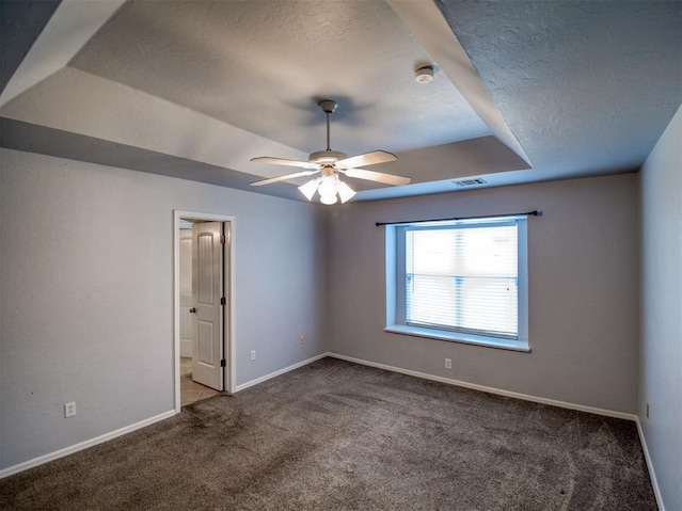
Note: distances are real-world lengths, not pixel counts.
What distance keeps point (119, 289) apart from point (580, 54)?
355 centimetres

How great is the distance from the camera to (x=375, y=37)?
177 cm

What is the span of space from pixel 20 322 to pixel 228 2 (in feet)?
8.78

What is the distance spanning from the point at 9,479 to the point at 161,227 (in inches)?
85.2

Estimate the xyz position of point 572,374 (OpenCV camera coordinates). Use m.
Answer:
(2.36, 1.22, 3.53)

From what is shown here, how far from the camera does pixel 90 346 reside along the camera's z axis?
2901mm

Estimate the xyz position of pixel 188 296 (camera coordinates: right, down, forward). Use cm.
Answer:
(-256, 68, 578)

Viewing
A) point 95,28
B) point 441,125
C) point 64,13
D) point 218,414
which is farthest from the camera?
point 218,414

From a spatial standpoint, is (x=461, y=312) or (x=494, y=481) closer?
(x=494, y=481)

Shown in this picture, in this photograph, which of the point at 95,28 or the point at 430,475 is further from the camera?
the point at 430,475

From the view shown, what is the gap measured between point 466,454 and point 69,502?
9.18ft

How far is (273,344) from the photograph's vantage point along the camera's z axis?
4.57 meters

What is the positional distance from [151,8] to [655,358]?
3686 mm

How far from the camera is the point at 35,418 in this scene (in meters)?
2.61

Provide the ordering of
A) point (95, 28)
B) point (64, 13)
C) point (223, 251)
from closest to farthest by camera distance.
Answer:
1. point (64, 13)
2. point (95, 28)
3. point (223, 251)

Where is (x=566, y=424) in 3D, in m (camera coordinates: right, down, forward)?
(2.08, 1.56, 3.19)

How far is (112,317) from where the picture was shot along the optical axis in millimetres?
3041

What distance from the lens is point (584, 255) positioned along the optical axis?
347 cm

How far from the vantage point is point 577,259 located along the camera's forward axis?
3506 millimetres

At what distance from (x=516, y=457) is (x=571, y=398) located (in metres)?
1.29

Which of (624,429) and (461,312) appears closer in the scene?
(624,429)

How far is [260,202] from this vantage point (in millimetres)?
4365

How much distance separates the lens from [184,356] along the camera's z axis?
18.9 ft
